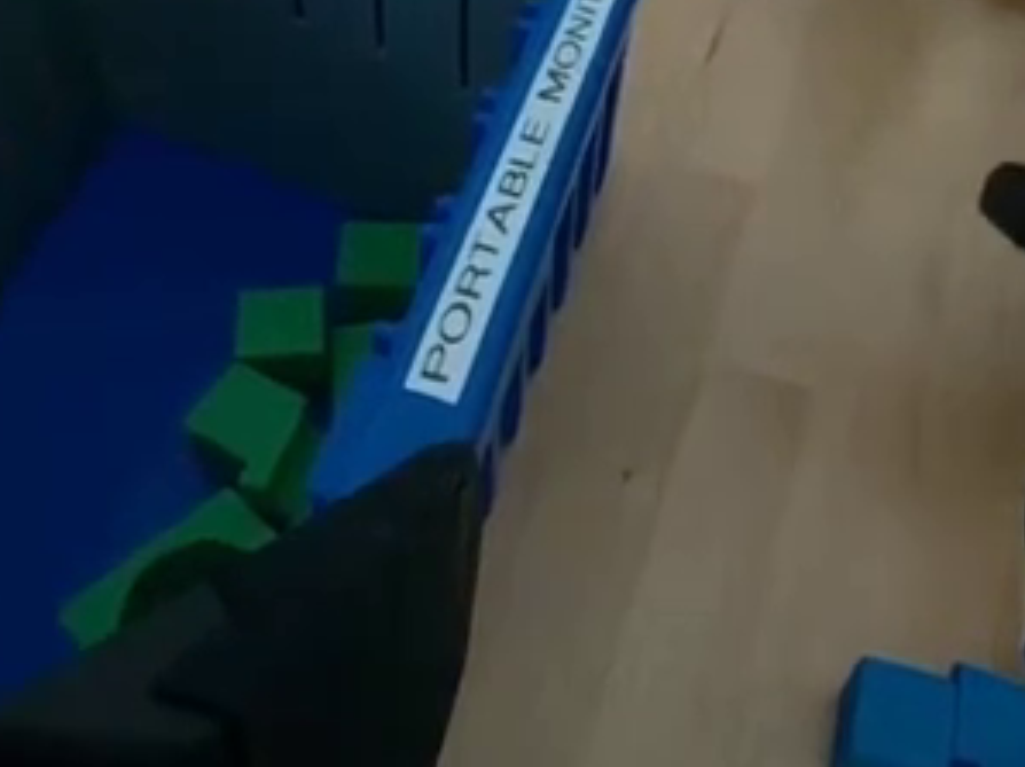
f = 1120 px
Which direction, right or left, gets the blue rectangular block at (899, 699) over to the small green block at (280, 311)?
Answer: Left
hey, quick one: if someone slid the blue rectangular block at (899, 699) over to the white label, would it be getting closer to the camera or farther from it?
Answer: Closer
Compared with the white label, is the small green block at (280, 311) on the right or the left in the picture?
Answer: Left
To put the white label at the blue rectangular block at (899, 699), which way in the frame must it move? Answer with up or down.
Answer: Down
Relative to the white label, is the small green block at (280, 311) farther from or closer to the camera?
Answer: Farther
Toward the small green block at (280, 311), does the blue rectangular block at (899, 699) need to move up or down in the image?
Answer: Up
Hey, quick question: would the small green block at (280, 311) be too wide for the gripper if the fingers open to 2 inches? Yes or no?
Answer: No
